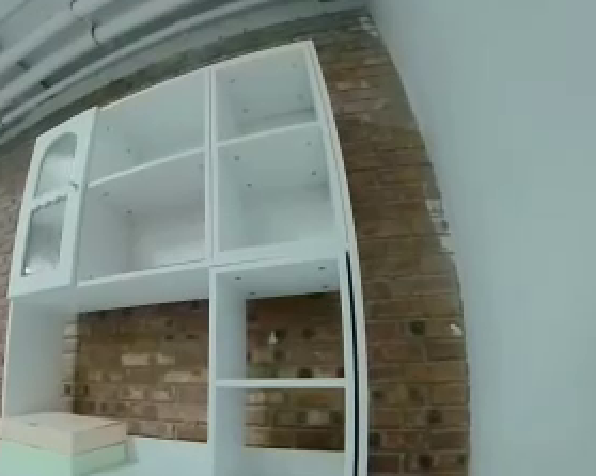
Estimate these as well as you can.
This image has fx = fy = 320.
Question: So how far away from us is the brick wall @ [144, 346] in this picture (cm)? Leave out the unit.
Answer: 94.8

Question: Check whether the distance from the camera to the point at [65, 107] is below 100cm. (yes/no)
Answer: No

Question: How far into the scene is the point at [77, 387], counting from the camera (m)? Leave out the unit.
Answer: 0.904

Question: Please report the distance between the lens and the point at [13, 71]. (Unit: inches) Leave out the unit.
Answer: 54.6

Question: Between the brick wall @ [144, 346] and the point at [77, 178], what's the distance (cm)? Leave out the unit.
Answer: 59.4

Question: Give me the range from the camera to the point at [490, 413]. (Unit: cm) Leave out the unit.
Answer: 68.0

